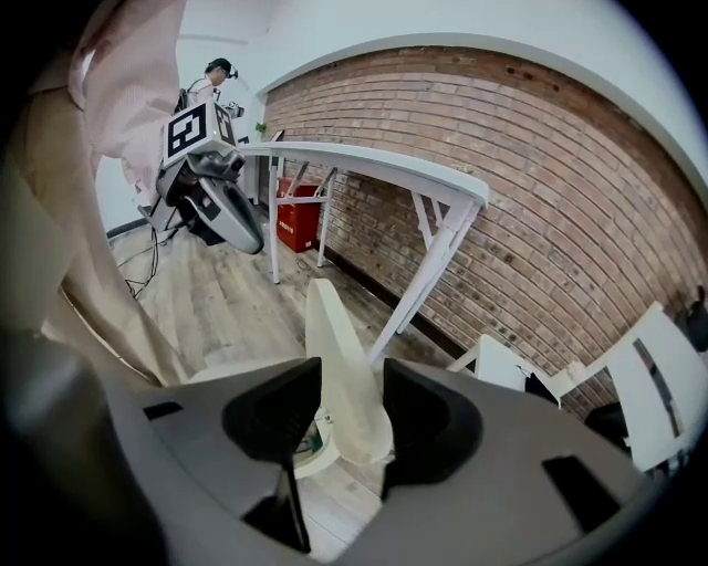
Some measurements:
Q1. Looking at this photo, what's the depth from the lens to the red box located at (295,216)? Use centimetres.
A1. 110.2

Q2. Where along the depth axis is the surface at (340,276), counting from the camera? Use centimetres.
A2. 116.9

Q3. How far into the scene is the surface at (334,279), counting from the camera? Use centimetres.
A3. 113.8

